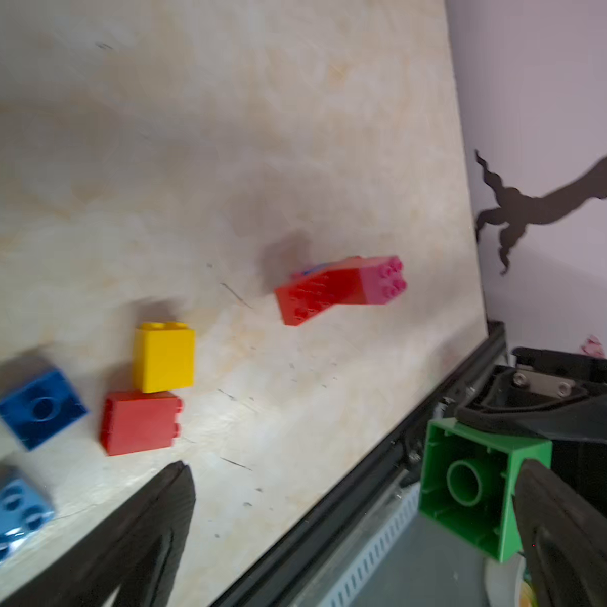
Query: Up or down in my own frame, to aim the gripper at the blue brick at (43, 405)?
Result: down
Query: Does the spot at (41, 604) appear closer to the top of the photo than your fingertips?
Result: no
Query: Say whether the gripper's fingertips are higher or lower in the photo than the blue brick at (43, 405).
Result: lower
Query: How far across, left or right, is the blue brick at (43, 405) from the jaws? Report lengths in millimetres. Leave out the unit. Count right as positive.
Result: -177
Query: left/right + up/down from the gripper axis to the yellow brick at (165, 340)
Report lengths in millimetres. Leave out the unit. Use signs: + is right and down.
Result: (-126, 45)
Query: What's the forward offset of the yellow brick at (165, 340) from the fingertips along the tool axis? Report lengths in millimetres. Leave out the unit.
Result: 131
